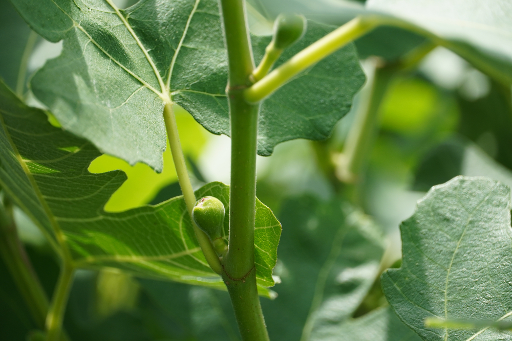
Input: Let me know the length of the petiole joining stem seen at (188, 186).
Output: It comes to about 0.067 metres.
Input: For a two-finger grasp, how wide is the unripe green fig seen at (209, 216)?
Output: I'd put it at 0.011 metres.
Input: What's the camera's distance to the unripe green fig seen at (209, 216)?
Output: It's about 0.251 metres away.
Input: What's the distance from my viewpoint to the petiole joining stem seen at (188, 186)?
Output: I'd say 0.267 metres.
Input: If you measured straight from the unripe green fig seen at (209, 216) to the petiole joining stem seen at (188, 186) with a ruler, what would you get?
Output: Best guess: 0.021 metres.
